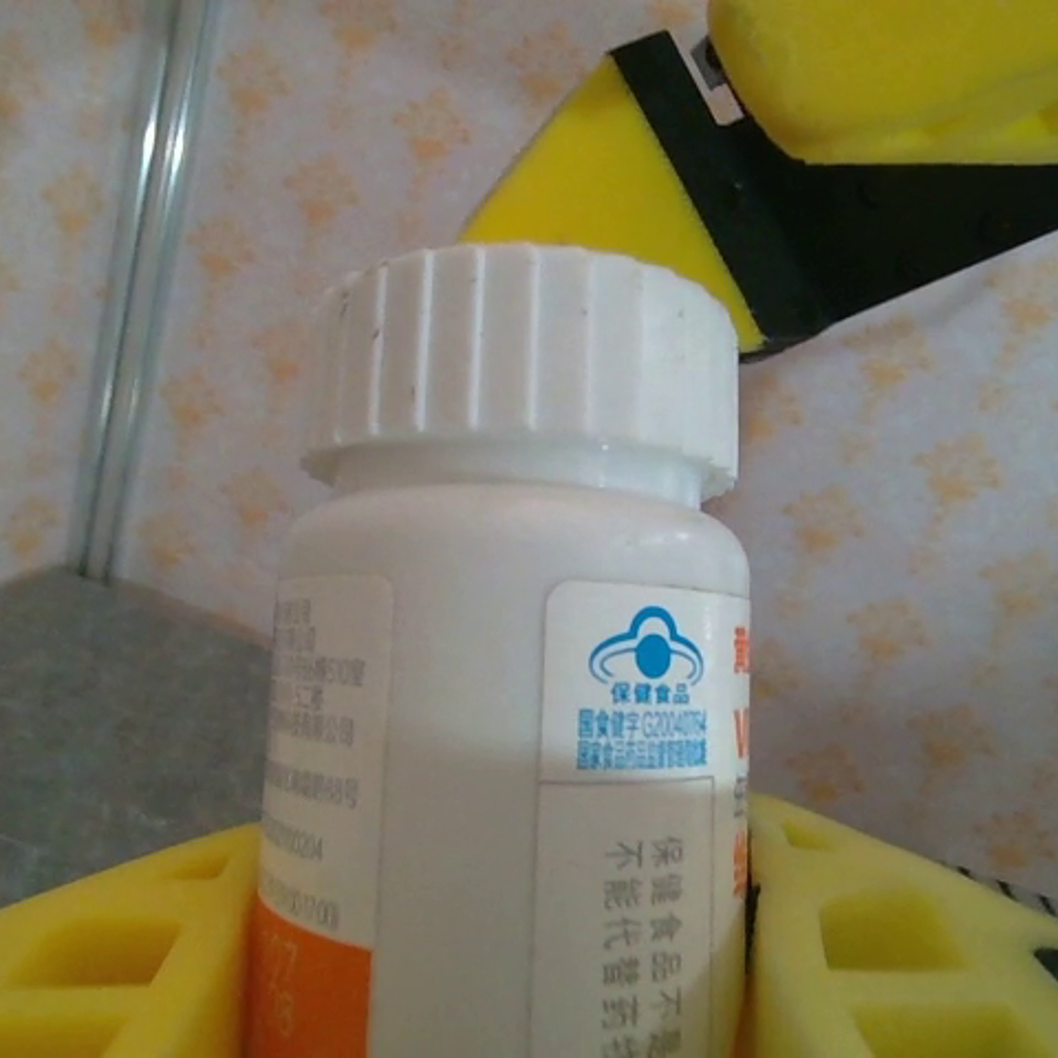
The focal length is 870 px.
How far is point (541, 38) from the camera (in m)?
0.595
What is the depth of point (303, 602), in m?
0.070
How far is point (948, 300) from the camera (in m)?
0.575
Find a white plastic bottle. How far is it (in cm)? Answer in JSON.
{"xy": [505, 799], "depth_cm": 6.1}
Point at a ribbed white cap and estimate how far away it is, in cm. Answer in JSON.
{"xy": [510, 340], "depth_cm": 6.5}
